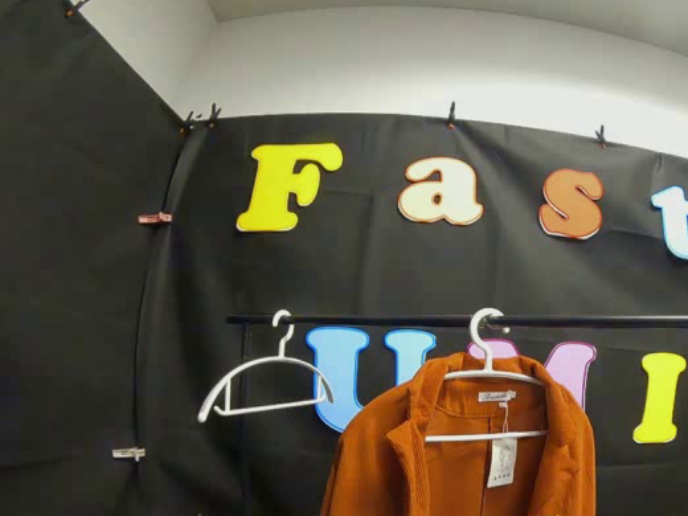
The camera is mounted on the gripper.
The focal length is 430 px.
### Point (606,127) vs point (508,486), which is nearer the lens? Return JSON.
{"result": "point (508,486)"}

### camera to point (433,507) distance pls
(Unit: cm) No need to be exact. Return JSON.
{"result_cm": 51}

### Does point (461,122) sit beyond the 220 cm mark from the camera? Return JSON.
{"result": false}

